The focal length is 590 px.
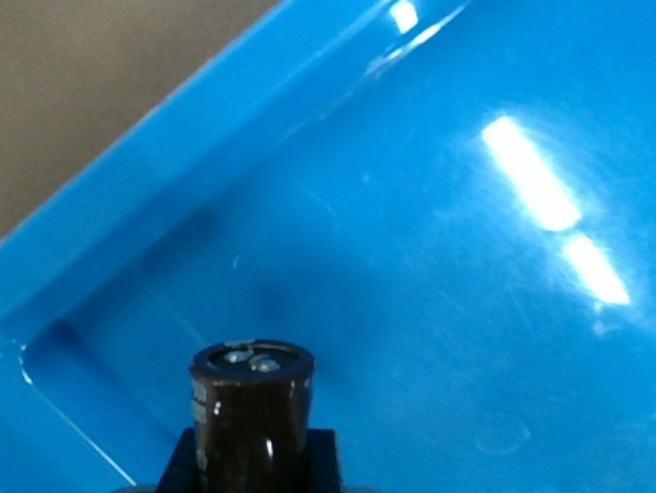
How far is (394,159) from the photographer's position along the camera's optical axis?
0.153 m

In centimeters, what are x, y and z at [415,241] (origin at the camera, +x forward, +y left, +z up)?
(16.1, -2.3, 0.1)

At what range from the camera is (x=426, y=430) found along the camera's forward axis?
0.180 metres

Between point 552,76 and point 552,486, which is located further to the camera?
point 552,486

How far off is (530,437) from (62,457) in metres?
0.144

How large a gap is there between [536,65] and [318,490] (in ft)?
0.370

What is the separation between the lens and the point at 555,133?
15.2cm

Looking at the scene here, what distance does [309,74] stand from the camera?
0.120 metres

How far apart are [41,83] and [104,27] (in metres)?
0.023

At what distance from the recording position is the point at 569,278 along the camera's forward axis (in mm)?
165

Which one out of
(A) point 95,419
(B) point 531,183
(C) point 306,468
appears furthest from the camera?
(A) point 95,419

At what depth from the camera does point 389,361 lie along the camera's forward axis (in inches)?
6.78

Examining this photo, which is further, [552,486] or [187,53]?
[552,486]

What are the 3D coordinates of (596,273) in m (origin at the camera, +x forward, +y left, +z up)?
(0.164, -0.074, -0.008)

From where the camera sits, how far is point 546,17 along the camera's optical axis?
14.3cm

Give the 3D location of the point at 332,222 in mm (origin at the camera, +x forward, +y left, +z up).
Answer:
(158, -1, 6)

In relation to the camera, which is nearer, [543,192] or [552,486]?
[543,192]

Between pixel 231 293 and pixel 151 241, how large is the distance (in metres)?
0.026

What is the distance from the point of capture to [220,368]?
5.12 inches

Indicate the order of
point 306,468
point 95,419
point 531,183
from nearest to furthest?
point 306,468 < point 531,183 < point 95,419

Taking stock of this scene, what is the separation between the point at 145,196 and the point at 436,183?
0.074 meters

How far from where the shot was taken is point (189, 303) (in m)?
0.166
